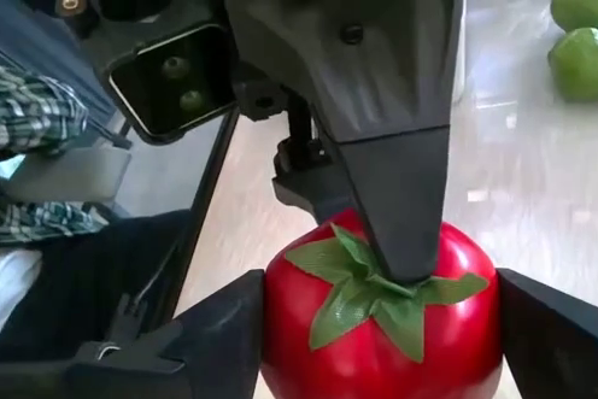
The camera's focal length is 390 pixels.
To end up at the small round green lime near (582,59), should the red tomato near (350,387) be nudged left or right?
right
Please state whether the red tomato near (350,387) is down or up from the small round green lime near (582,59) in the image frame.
down
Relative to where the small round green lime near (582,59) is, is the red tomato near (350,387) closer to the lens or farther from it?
closer
